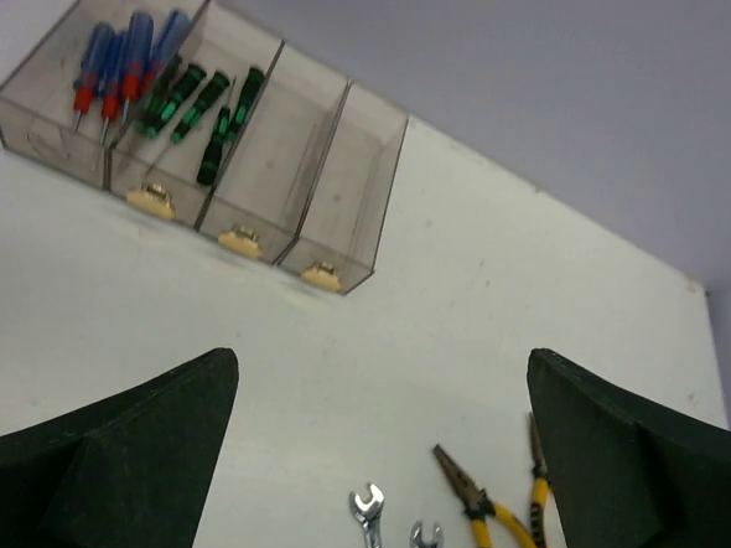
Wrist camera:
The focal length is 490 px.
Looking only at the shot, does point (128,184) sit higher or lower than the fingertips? Higher
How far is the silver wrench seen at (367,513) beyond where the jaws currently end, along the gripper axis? ~1.9 inches
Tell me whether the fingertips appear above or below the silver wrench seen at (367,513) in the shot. Above
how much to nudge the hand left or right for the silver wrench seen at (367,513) Left: 0.9 inches
